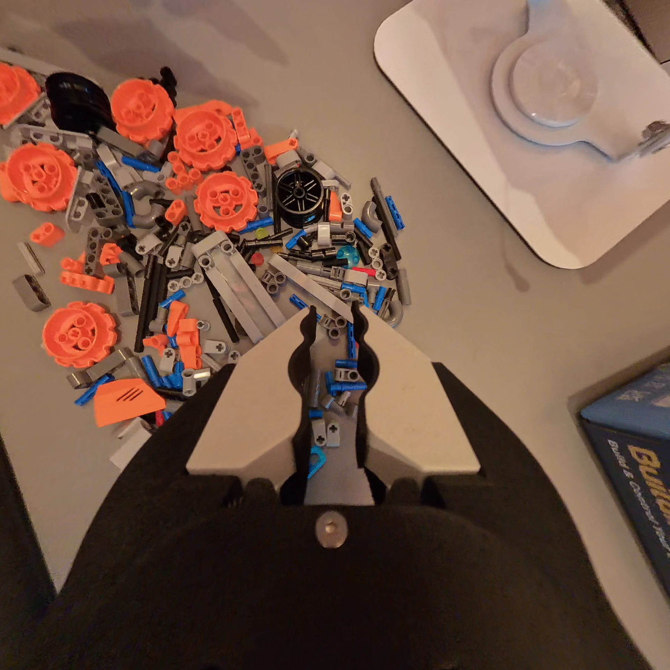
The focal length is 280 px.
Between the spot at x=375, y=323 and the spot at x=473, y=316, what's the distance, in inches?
Roughly 4.3 in.
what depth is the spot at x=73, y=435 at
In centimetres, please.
Estimated at 17.3 cm.
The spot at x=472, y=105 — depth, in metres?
That's 0.201 m.
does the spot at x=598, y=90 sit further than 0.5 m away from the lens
no
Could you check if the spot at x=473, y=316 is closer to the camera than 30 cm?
yes
